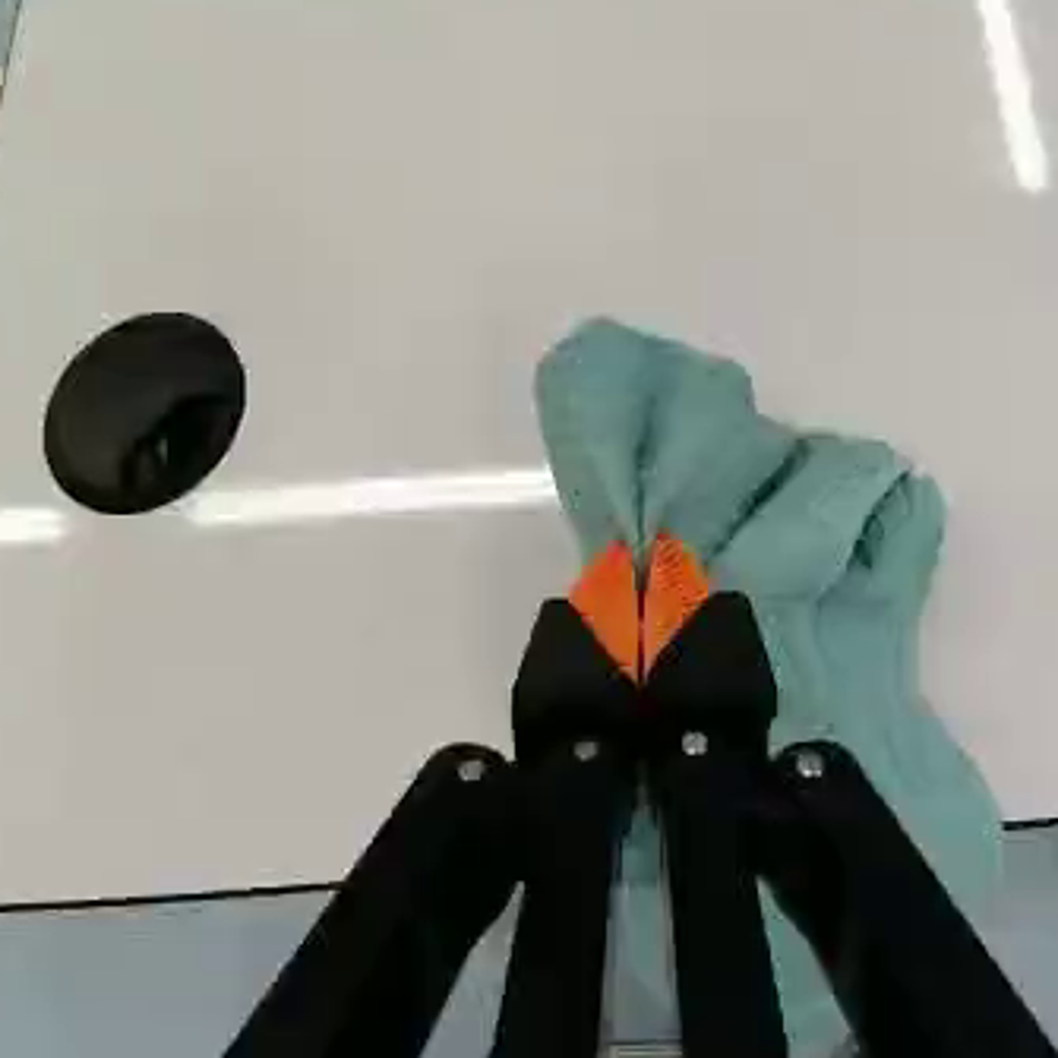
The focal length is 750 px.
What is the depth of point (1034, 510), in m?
0.263
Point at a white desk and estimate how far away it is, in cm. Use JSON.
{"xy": [418, 67], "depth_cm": 34.0}
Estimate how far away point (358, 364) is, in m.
0.297
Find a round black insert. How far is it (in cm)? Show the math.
Position in the image: (146, 415)
Opposite edges: (63, 493), (222, 334)
Size in the image = √((222 − 63)² + (493 − 334)²) = 225 px
Real size ≈ 8.3 cm
Depth = focal length × real size ÷ size in the image = 750 × 8.3 ÷ 225 = 27.7 cm
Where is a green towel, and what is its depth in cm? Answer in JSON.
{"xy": [844, 573], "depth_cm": 23.3}
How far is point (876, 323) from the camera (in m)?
0.288
